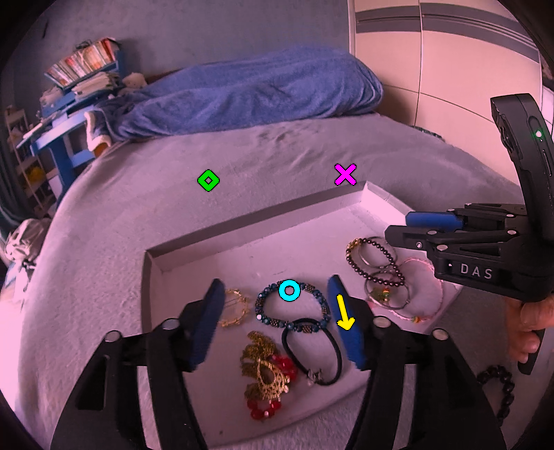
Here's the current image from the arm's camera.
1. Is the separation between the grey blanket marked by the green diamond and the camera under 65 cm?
yes
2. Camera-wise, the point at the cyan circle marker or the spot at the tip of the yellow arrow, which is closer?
the spot at the tip of the yellow arrow
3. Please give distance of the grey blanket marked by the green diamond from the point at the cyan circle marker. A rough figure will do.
roughly 28 cm
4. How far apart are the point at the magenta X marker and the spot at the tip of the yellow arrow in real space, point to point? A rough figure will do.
roughly 35 cm
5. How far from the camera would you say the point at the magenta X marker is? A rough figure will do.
roughly 38 cm
